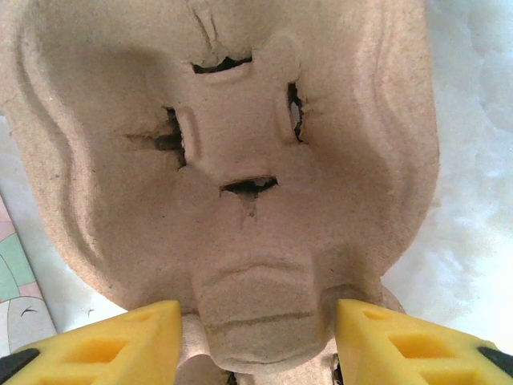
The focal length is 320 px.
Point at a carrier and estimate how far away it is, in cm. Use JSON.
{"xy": [240, 135], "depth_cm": 12.3}
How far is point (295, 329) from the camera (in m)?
0.088
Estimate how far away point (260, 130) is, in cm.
12.3
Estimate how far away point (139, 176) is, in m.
0.103
